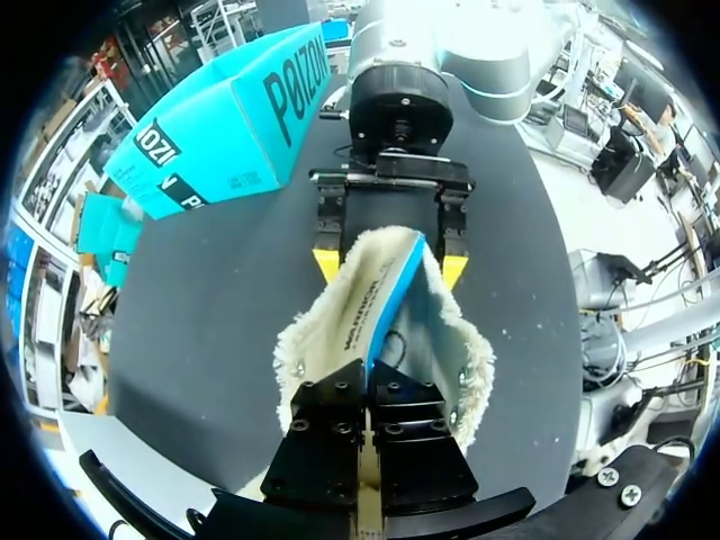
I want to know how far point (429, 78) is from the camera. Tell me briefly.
Point (429, 78) has a depth from the camera of 122 mm.
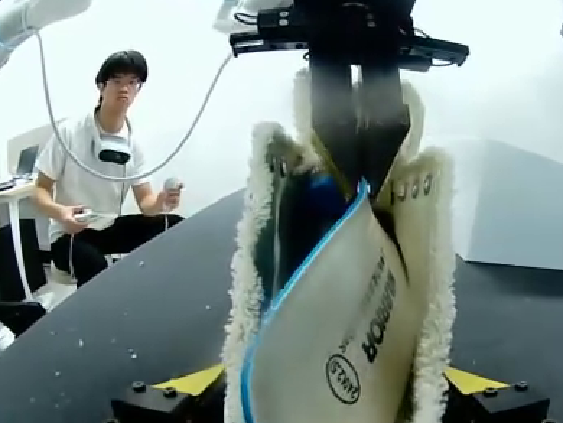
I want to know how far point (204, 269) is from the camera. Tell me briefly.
Point (204, 269) has a depth from the camera of 259 mm.
